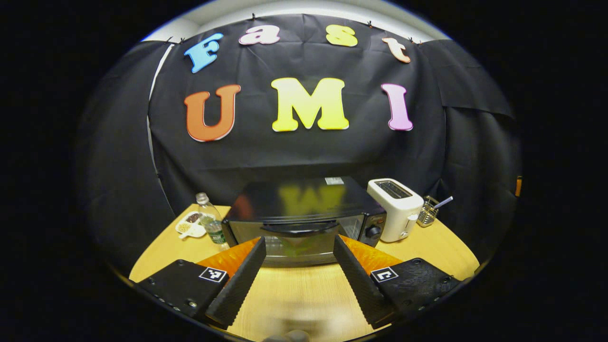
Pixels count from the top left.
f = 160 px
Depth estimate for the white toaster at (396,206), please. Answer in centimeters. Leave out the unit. 31.8
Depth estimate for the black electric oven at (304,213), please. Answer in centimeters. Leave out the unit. 26.3
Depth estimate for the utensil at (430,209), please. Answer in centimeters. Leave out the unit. 38.9
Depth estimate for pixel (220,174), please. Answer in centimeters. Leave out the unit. 63.8
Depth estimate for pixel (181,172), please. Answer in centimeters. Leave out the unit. 61.0
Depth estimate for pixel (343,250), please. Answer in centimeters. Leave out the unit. 11.5
